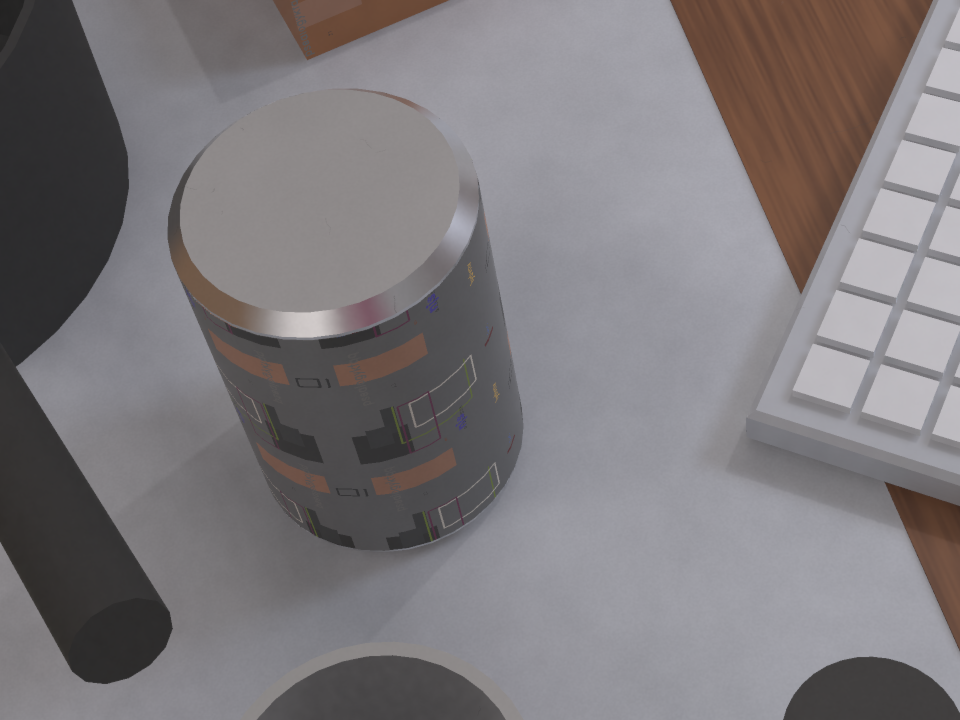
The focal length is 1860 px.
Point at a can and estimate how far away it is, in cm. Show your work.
Location: (354, 314)
Edges: (222, 378), (493, 262)
Size in the image = sqrt((493 - 222)^2 + (378 - 262)^2) = 295 px
Real size: about 7.2 cm
Distance = focal length * real size / size in the image = 1860 * 7.2 / 295 = 45.4 cm
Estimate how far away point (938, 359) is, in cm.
49.5
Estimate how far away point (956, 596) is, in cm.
47.5
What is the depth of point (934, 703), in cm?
30.6
